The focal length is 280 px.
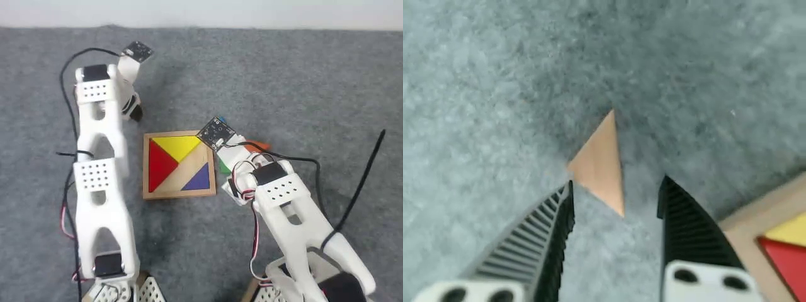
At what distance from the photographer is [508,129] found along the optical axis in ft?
0.47

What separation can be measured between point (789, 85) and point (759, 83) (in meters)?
0.01

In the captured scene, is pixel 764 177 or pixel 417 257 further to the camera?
pixel 417 257

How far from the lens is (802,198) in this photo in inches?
4.88

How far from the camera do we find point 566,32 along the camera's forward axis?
0.13m

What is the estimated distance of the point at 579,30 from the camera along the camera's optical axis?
0.13m

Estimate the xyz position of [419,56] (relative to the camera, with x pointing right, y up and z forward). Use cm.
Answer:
(-9.2, 4.8, 14.2)

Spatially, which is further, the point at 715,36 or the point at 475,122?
the point at 475,122

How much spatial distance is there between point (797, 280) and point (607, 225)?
0.09 meters

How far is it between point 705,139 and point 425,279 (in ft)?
0.58

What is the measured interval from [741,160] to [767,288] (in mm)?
63

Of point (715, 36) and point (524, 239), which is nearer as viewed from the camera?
point (524, 239)

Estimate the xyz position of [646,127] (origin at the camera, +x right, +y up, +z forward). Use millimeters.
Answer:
(20, 12, 132)

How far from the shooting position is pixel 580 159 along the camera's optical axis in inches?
5.47

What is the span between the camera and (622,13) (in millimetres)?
125

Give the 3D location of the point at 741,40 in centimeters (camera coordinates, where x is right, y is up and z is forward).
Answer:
(5.7, 4.7, 11.8)

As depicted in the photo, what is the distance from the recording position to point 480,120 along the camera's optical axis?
0.471ft

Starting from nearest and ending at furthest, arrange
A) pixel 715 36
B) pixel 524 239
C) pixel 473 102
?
pixel 524 239
pixel 715 36
pixel 473 102

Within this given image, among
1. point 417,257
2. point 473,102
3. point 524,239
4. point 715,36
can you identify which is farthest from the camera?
point 417,257

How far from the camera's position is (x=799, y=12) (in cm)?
11.2

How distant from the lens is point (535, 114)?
0.456 feet

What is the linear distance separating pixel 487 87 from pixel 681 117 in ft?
0.31
